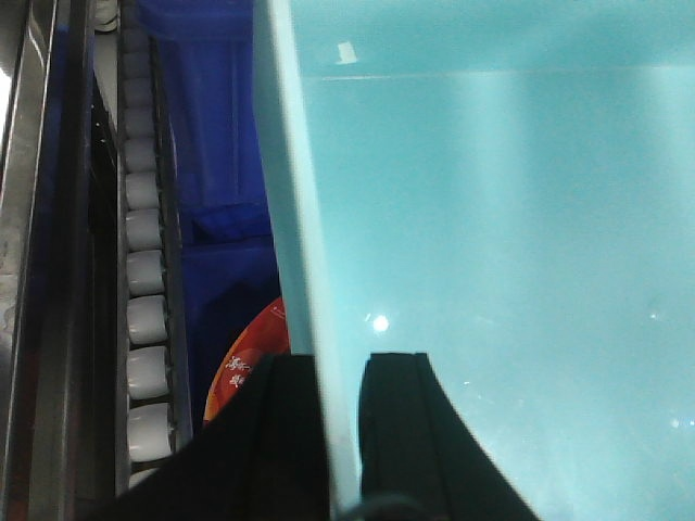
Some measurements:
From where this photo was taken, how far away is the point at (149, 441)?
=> 310 millimeters
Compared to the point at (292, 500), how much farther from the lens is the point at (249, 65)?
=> 242 millimeters
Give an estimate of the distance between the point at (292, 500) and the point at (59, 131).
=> 392 millimeters
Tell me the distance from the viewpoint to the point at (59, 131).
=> 393 millimeters
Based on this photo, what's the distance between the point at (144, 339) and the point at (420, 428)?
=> 297 millimeters
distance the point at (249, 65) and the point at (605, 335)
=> 232 millimeters
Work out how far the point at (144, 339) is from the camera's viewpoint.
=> 344 millimeters
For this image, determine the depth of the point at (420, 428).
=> 81 millimeters
